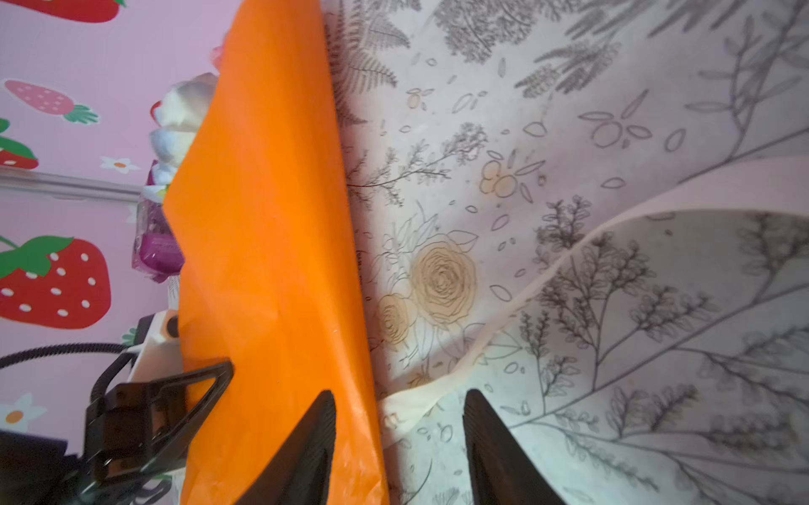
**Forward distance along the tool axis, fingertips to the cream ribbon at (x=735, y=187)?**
about 13 millimetres

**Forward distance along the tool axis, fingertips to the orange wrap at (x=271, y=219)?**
about 119 millimetres

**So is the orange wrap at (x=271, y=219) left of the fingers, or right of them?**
left

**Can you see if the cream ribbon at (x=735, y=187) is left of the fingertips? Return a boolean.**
false

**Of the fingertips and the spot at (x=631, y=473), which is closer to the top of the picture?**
the fingertips

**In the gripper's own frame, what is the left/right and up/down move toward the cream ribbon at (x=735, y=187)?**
92 millimetres right; 66 millimetres up

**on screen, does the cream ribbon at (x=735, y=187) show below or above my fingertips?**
above

